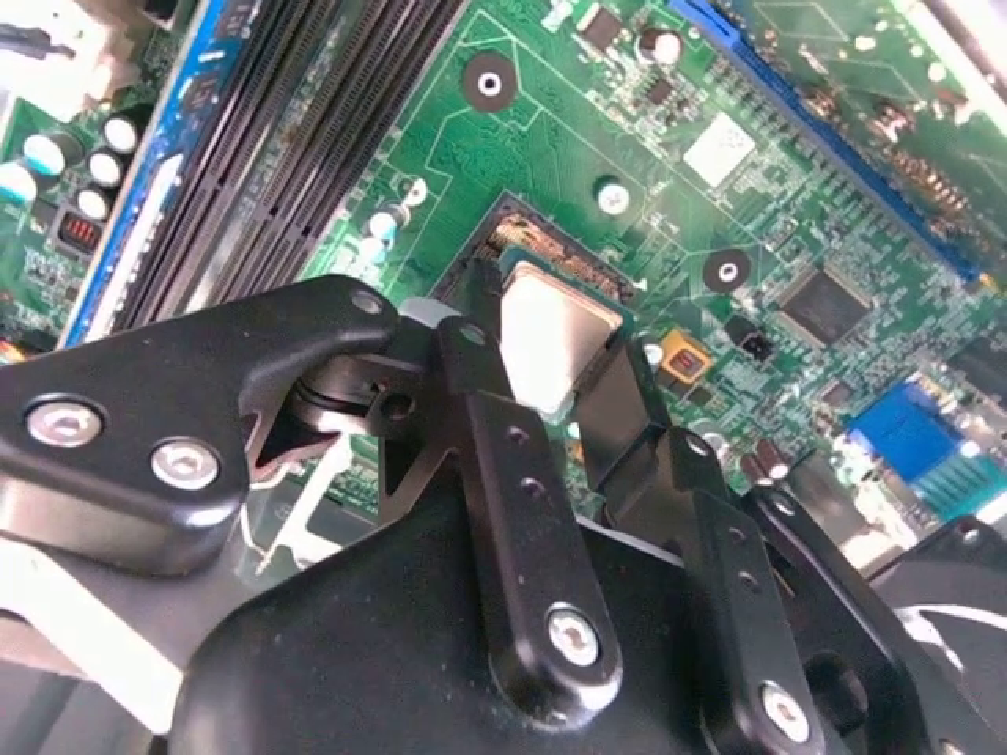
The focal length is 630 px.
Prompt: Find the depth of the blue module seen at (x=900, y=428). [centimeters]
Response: 17.3 cm.

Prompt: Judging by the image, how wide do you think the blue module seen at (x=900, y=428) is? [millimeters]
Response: 20 mm.

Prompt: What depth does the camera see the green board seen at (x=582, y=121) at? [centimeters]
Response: 14.0 cm.

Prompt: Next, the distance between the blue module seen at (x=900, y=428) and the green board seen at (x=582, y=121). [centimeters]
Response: 12.3 cm.

